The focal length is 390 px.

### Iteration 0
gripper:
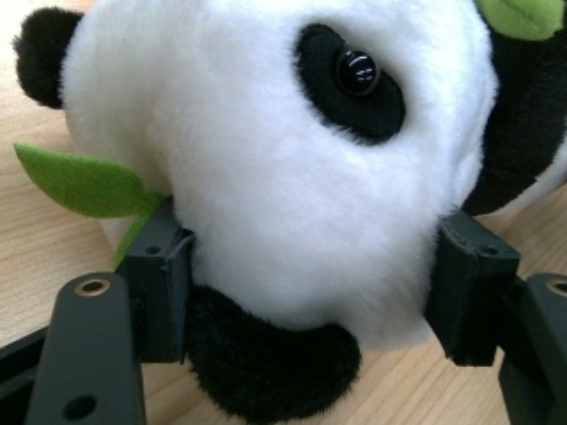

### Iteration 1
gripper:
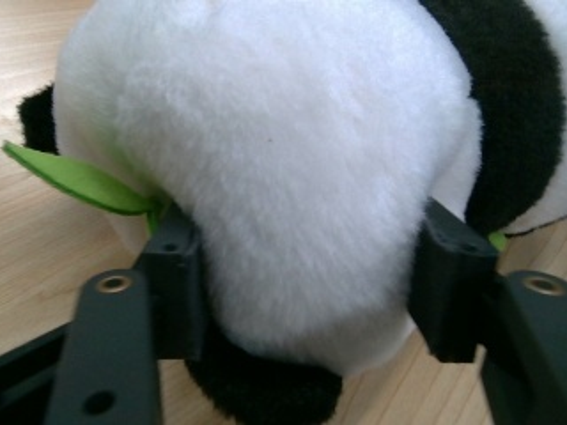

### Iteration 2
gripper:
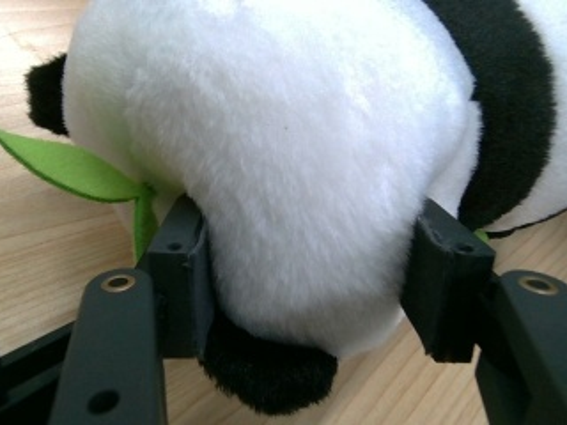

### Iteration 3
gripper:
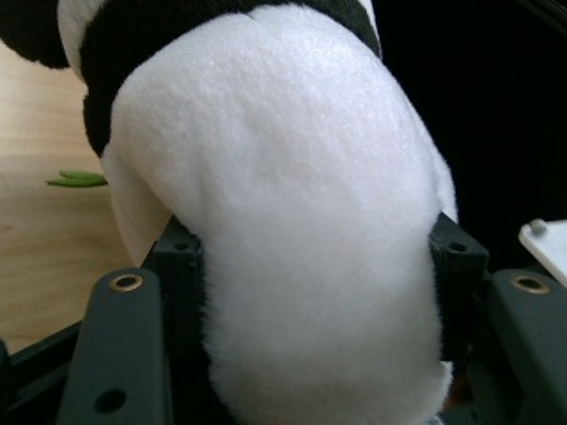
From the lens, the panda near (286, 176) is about seventy-nine millimetres away.
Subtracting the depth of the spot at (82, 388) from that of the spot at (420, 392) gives thirty-two millimetres.
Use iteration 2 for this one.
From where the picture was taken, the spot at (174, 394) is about one hundred twenty-three millimetres away.
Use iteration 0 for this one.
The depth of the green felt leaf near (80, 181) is ninety-one millimetres.
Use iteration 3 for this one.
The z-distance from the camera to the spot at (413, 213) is eighty-three millimetres.
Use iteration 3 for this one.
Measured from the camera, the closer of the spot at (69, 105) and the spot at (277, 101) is the spot at (277, 101).
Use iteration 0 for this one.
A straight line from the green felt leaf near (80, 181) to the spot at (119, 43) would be thirty-six millimetres long.
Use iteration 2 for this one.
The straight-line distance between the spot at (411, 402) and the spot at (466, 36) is one hundred thirty-three millimetres.
